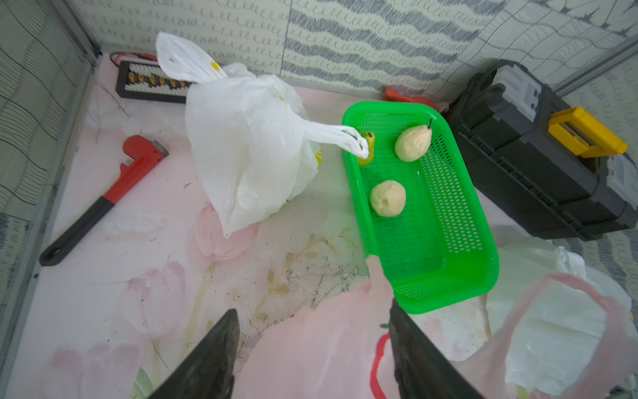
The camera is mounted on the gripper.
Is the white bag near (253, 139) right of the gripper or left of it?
left
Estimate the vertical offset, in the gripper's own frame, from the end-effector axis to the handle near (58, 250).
Go 5.0 inches down.
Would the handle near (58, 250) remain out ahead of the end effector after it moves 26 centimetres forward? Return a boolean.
False
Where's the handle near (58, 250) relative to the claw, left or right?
Left, that's it.
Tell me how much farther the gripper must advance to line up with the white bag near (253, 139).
8.4 inches along the approach axis.
